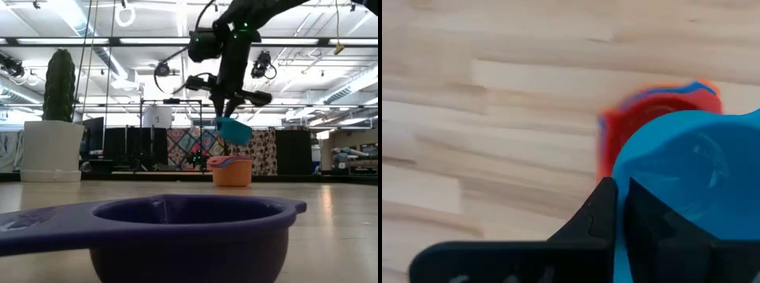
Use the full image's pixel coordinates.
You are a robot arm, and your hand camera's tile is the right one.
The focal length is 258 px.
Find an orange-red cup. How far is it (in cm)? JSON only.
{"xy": [616, 129], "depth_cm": 21.7}
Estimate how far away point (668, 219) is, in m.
0.069
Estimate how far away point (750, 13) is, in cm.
18.2
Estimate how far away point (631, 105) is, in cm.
21.1
